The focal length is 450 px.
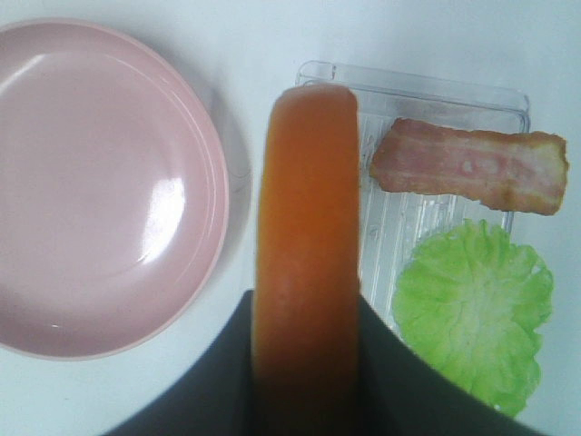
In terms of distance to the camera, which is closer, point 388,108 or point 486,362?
point 486,362

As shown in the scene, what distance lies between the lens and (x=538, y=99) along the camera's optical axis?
303 mm

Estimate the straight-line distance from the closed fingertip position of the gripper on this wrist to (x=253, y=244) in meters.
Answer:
0.194

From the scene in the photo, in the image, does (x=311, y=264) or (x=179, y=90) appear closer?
(x=311, y=264)

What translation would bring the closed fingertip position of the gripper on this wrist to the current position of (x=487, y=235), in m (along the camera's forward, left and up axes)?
(0.149, -0.116, 0.012)

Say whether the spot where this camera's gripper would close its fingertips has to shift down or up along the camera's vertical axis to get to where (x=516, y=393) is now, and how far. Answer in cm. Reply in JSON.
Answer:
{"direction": "down", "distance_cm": 6.4}

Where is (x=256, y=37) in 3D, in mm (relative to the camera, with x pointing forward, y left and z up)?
(302, 23, 109)

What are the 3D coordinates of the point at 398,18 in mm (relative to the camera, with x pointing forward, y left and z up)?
(300, -70, 120)

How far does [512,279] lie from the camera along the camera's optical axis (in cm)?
24.7

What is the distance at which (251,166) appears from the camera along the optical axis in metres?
0.309

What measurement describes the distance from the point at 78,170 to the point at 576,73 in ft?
1.101

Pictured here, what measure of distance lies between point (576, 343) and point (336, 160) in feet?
1.026

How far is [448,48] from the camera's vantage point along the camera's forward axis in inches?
11.85

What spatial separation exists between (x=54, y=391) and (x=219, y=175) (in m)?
0.193

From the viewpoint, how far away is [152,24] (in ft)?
0.992

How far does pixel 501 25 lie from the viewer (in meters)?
0.300

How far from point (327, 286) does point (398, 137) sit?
0.770 feet

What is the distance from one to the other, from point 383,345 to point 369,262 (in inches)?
8.99

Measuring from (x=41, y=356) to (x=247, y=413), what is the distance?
265mm

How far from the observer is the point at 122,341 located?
290mm

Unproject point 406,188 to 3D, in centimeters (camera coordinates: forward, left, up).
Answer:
(30.1, -7.7, 0.9)

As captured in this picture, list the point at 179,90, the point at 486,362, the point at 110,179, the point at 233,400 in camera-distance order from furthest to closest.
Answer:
the point at 110,179
the point at 179,90
the point at 486,362
the point at 233,400

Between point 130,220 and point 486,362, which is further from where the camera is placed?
point 130,220

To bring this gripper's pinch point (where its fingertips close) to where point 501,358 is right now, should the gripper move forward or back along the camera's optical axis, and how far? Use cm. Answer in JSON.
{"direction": "forward", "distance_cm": 12.4}

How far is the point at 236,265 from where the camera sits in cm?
31.3

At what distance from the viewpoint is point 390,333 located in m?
0.092

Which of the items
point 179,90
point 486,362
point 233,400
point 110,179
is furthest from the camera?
point 110,179
